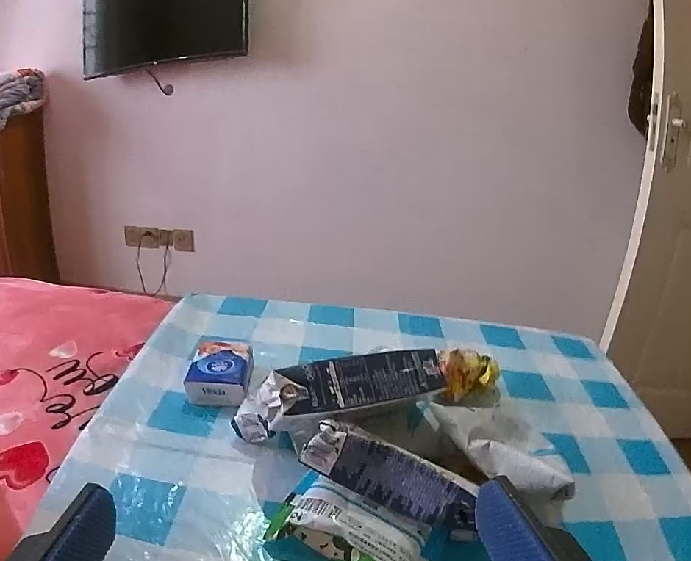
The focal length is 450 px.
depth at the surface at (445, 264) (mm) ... 1581
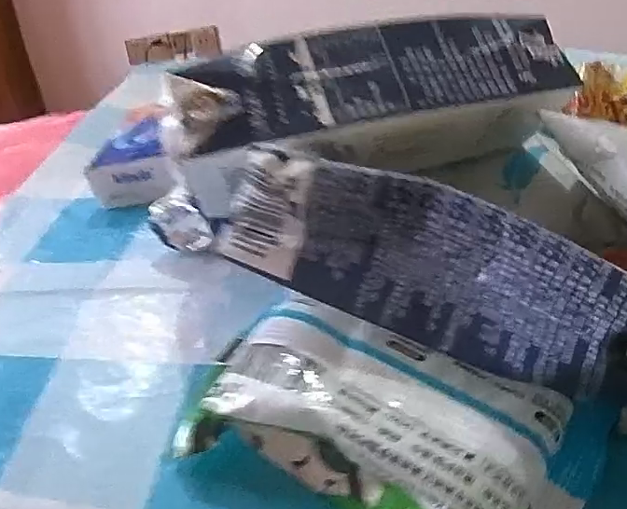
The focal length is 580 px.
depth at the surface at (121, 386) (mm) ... 181
